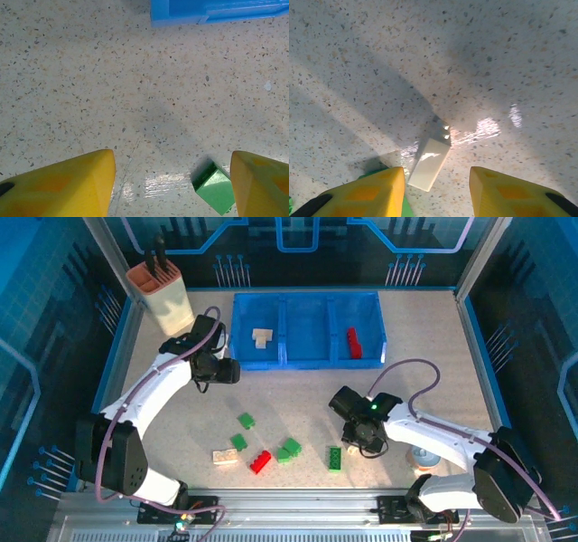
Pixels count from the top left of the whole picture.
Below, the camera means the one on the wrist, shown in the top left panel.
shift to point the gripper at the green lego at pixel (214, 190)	40 millimeters to the right, 114 millimeters down
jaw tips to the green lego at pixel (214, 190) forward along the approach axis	72 millimeters
